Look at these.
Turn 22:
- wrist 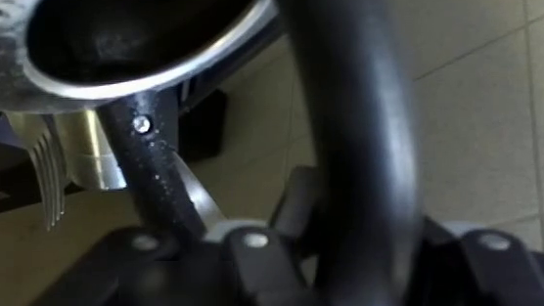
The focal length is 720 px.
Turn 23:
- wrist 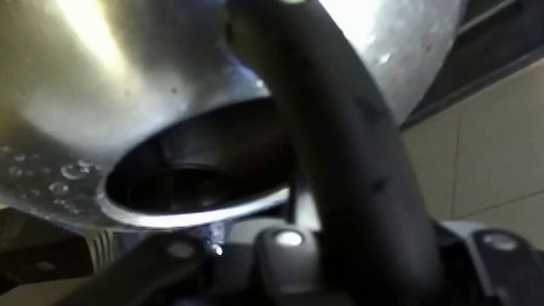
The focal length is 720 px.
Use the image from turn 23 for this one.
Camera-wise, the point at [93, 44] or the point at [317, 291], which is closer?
The point at [317, 291].
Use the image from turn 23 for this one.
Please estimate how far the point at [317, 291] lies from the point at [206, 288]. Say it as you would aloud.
Two centimetres.
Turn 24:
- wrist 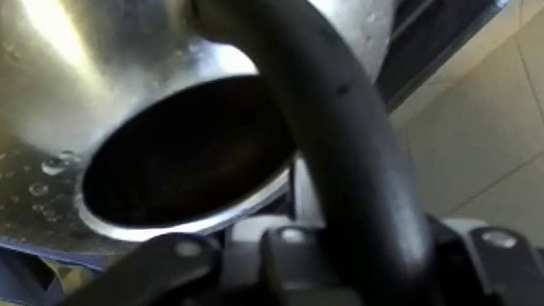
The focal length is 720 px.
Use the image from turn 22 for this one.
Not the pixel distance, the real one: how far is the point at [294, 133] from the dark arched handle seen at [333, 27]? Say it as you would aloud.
Forty-six centimetres.
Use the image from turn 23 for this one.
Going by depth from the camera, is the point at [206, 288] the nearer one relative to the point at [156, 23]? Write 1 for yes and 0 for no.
1
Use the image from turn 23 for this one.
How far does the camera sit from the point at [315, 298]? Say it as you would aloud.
Ten centimetres.
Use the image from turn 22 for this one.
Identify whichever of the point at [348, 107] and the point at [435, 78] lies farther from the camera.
The point at [435, 78].
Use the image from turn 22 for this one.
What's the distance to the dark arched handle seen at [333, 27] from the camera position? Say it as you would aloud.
Twelve centimetres.
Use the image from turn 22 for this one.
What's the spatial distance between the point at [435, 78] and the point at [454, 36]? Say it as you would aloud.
Three centimetres.
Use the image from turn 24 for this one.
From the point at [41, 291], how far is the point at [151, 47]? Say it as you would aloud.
Thirty-two centimetres.
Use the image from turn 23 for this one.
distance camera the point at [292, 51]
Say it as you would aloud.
Thirteen centimetres.
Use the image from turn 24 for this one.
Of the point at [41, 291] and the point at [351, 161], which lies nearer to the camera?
The point at [351, 161].
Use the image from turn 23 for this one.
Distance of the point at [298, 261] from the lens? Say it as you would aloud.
Twelve centimetres.
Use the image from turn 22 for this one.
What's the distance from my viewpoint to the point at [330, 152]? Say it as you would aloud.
Twelve centimetres.
